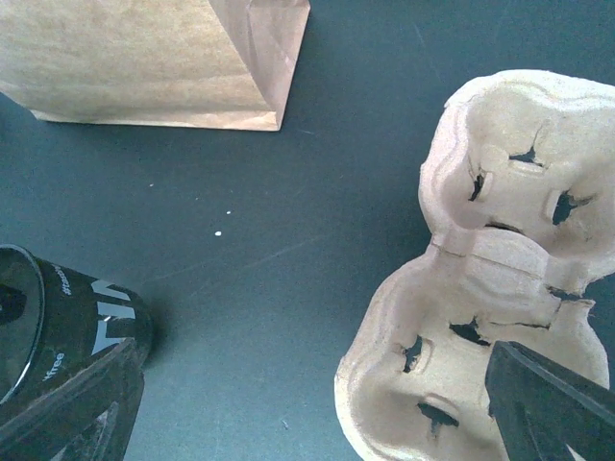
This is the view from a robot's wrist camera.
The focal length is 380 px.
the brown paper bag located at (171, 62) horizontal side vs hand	left
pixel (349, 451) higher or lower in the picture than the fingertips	lower
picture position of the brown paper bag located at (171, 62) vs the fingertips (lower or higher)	higher
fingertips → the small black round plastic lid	15.9 cm
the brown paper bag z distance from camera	23.2 cm
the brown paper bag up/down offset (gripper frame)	6.5 cm up
